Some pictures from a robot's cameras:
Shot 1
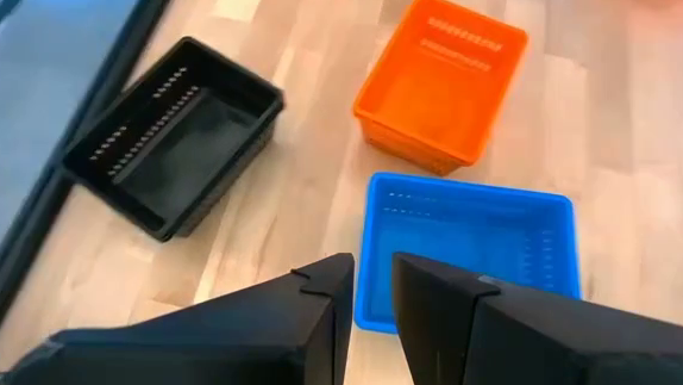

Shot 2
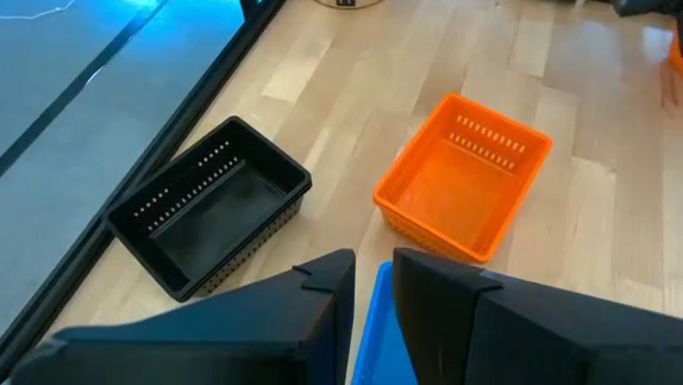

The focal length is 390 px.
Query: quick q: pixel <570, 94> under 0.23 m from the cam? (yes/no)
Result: No.
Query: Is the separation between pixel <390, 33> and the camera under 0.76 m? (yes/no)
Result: Yes.
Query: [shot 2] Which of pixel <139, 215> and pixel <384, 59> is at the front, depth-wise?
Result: Pixel <139, 215>.
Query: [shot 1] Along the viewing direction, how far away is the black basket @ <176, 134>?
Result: 0.372 m.
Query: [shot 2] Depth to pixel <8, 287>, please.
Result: 1.273 m.
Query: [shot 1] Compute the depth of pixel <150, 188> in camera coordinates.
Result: 0.350 m.
